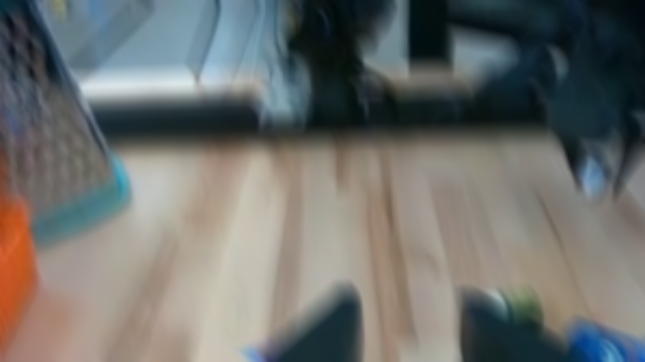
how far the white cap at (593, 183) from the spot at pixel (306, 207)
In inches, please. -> roughly 10.0 inches
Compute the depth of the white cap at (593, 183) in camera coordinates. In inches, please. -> roughly 17.7 inches
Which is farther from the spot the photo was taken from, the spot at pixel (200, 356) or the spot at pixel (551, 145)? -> the spot at pixel (551, 145)
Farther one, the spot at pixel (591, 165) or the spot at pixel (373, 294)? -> the spot at pixel (591, 165)
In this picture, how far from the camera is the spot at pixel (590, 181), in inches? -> roughly 17.7 inches
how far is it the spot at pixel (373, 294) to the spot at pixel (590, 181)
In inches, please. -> roughly 9.0 inches
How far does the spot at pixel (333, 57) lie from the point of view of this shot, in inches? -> roughly 20.8 inches
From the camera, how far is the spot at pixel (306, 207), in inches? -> roughly 18.4 inches
